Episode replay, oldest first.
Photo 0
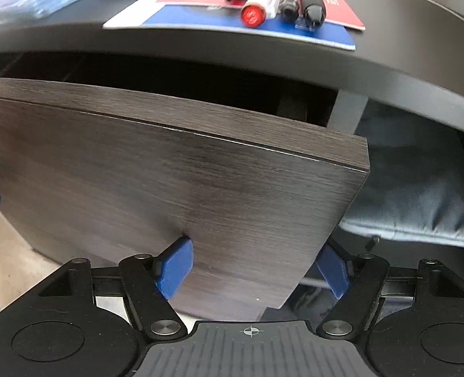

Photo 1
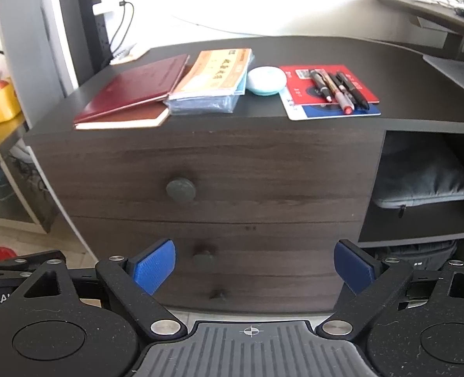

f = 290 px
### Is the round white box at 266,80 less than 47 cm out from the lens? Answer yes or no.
yes

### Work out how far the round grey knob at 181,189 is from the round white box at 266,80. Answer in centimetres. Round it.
19 cm

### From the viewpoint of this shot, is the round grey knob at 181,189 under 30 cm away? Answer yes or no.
no

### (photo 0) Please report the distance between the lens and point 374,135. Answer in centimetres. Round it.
39 cm

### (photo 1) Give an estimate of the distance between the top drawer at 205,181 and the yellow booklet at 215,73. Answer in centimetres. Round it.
15 cm

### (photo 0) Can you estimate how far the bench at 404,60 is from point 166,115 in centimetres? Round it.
12 cm

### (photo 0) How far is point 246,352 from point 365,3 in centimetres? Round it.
26 cm

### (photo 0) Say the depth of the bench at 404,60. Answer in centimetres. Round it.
11 cm

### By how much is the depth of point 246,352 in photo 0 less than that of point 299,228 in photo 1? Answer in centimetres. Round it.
40 cm

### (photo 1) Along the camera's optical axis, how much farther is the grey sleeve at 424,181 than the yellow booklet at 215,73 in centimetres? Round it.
14 cm

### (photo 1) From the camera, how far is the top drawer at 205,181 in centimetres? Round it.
41 cm

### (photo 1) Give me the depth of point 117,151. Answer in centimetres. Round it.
39 cm

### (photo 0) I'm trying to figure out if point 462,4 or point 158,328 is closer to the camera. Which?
point 158,328

